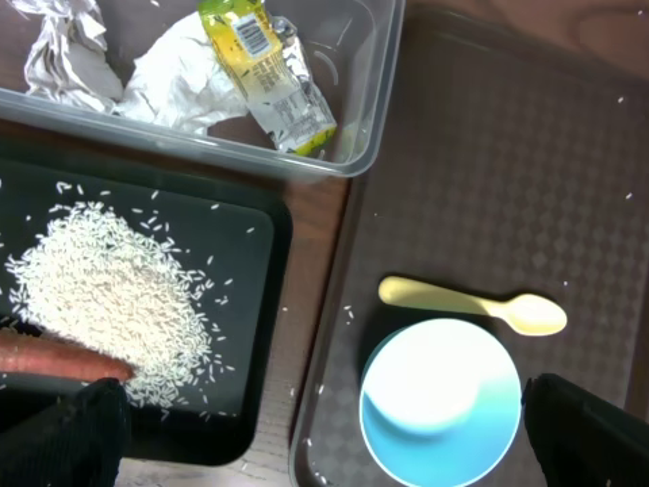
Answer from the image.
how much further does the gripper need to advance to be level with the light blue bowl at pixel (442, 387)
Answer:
approx. 7.6in
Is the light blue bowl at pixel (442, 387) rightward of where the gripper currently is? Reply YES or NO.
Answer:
YES
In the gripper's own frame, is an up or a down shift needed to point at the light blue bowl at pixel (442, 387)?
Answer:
down
